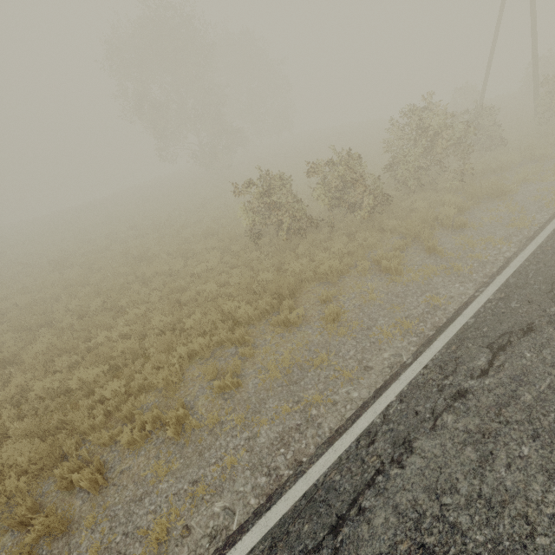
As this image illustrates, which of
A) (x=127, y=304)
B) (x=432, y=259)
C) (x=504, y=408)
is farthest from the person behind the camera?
(x=127, y=304)

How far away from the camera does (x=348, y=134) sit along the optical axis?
101ft

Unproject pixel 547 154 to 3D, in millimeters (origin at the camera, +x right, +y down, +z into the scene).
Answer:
(11544, -5244, 11859)

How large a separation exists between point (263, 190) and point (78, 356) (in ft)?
25.7

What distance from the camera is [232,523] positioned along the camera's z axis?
144 inches

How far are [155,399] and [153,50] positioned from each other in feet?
99.2

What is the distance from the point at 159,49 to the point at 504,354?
3010 centimetres

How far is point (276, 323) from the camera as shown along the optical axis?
6711 mm

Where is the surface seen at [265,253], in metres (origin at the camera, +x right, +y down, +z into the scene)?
(-0.44, -0.90, 10.50)

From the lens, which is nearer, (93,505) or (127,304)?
(93,505)

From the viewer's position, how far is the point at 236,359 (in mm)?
5727

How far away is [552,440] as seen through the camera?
11.1 ft

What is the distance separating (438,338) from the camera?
17.1 feet

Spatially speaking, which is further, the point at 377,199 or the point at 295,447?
the point at 377,199

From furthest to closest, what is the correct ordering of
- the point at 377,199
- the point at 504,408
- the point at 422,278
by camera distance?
the point at 377,199
the point at 422,278
the point at 504,408

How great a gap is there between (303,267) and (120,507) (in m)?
6.72

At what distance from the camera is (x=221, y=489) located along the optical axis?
407 centimetres

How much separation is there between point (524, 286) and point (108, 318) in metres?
10.9

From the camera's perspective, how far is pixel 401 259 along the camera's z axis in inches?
316

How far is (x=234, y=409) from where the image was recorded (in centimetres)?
516

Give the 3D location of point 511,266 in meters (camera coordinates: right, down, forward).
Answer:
(5.39, -0.25, 6.40)

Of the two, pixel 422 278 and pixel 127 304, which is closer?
pixel 422 278

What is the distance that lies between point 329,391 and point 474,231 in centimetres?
698
